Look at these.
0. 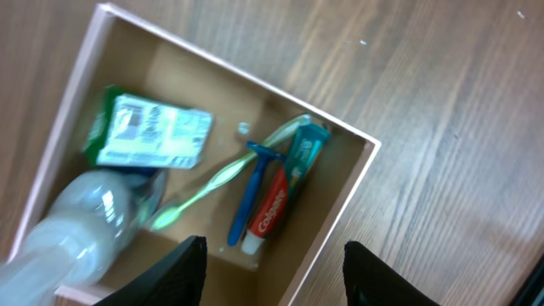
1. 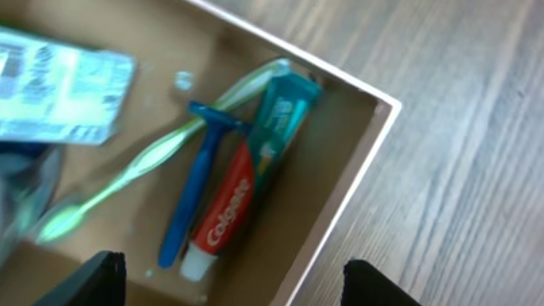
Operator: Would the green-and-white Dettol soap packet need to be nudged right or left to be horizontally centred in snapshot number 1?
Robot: right
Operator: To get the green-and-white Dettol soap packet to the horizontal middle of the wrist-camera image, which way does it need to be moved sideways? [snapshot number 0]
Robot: right
